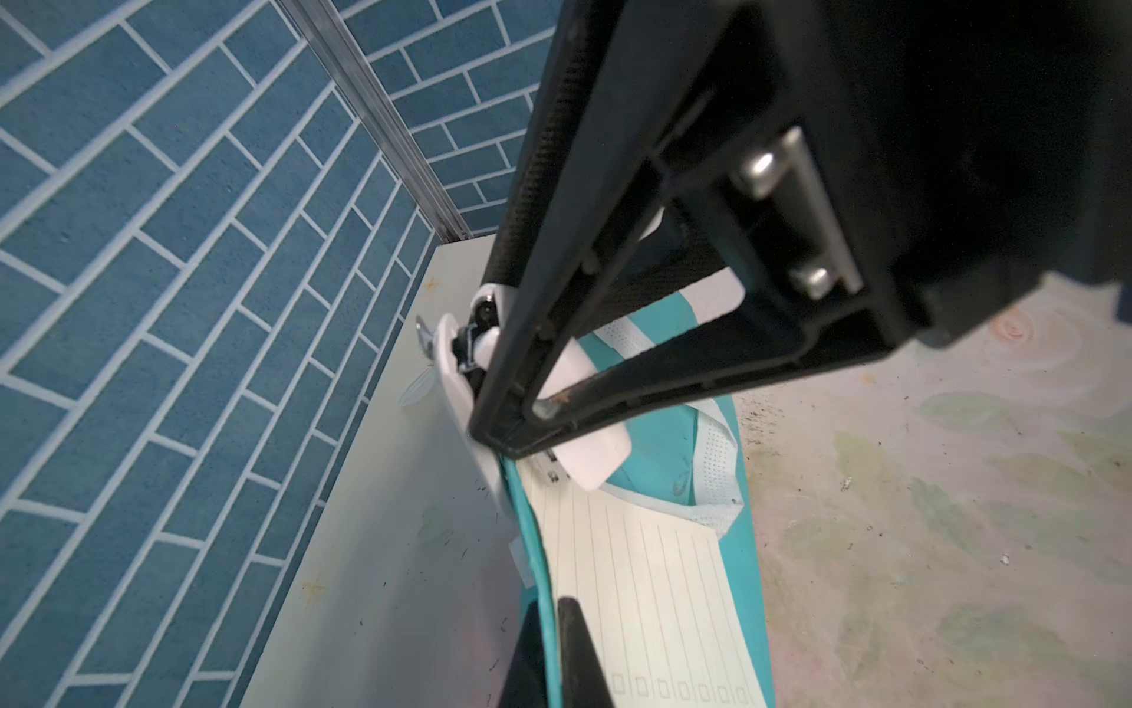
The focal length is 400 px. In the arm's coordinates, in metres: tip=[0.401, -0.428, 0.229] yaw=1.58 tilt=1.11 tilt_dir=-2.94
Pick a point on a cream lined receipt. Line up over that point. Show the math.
Cream lined receipt: at (655, 583)
Spot straight below the gripper: (672, 647)
Offset right in the picture ≈ 0.018 m (as if seen from straight overhead; perspective puts the point's pixel left of the landing spot)
Offset up in the picture ≈ 0.010 m
Picture right, in the arm's axes = (cos(yaw), sin(yaw)) = (cos(1.58), sin(1.58)) = (-0.009, 1.000)
Picture up, in the arm's axes = (-sin(yaw), cos(yaw)) = (-1.000, -0.009)
Move = offset right · picture right + offset up · picture up = 0.018 · (-0.009, 1.000) + 0.010 · (-1.000, -0.009) = (-0.010, 0.018) m
Target = tip + move = (0.401, -0.428) + (-0.010, 0.018) = (0.391, -0.410) m
Distance to move = √((-0.010)² + 0.018²) = 0.021 m
Already lined up (within 0.02 m)? 0.021 ≥ 0.02, so no
